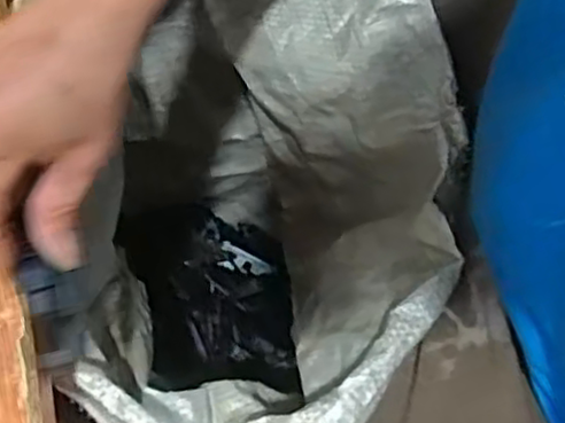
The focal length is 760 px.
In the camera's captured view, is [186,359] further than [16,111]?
Yes

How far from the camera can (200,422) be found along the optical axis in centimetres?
47.1

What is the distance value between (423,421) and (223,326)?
0.465 metres

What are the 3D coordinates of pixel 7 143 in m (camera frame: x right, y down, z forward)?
(-0.105, -0.026, 0.280)

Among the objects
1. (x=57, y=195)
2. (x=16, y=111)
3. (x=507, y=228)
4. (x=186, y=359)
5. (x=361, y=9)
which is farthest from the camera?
(x=186, y=359)

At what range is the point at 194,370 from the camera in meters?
0.891

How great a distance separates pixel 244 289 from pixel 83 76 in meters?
0.607

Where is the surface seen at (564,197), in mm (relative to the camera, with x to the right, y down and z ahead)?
(129, -7, 368)

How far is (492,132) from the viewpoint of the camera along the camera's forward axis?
1.447 ft

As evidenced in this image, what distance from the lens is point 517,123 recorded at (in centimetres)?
40.6

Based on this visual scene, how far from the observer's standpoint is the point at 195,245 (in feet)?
2.944

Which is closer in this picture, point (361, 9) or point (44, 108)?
point (44, 108)

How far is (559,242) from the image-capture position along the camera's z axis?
1.227ft

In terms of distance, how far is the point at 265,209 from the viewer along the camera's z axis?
90.2 centimetres

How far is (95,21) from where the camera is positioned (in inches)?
11.49

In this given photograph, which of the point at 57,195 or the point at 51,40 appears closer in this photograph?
the point at 51,40

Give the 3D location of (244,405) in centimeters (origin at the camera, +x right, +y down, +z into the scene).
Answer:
(-2.5, 12.2, 49.1)

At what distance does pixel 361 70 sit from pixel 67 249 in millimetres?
245

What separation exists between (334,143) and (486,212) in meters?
0.135

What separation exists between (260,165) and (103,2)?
1.697 feet

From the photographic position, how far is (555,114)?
1.208 ft

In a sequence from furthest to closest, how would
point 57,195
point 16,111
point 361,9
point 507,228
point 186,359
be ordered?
point 186,359, point 361,9, point 507,228, point 57,195, point 16,111

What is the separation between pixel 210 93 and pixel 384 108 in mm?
222
